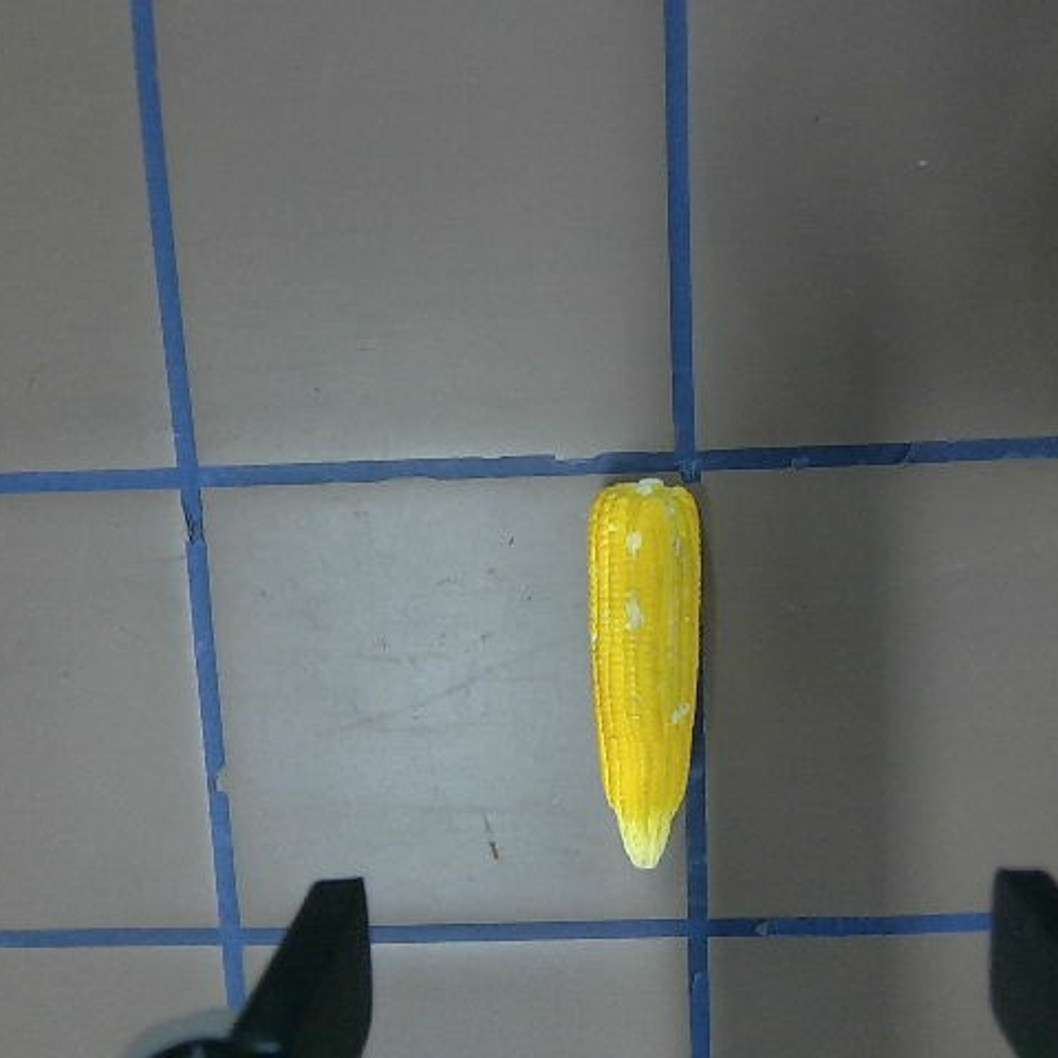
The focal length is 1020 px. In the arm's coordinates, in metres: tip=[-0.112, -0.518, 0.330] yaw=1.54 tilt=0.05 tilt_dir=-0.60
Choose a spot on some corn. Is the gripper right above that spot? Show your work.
Corn: at (642, 549)
Spot straight below the gripper: (639, 569)
Gap right in the picture: about 0.002 m
Gap up in the picture: about 0.008 m
Picture right, in the arm's axes = (cos(yaw), sin(yaw)) = (cos(1.54), sin(1.54)) = (0.031, 1.000)
Picture up, in the arm's axes = (-sin(yaw), cos(yaw)) = (-1.000, 0.031)
Move = gap right * picture right + gap up * picture up = 0.002 * (0.031, 1.000) + 0.008 * (-1.000, 0.031) = (-0.008, 0.002) m
Goal = tip + move = (-0.112, -0.518) + (-0.008, 0.002) = (-0.120, -0.516) m
Distance to move = sqrt((-0.008)^2 + 0.002^2) = 0.008 m
Lined up (within 0.02 m)? 0.008 < 0.02, so yes
